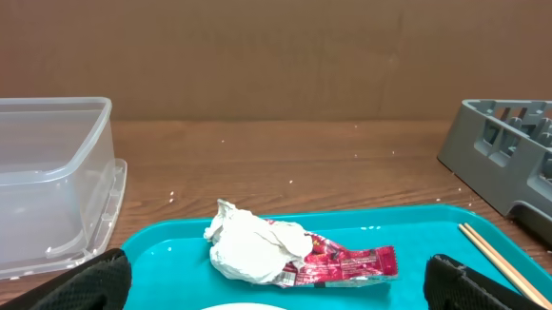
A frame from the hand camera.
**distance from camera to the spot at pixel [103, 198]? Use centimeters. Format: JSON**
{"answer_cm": 35.0}

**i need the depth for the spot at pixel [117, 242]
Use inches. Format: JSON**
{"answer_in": 12.6}

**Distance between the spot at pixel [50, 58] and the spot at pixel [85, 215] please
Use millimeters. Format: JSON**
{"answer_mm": 372}

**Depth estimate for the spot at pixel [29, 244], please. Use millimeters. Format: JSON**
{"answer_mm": 273}

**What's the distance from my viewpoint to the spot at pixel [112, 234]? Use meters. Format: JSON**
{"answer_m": 0.331}

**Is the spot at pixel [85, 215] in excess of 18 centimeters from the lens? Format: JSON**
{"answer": true}

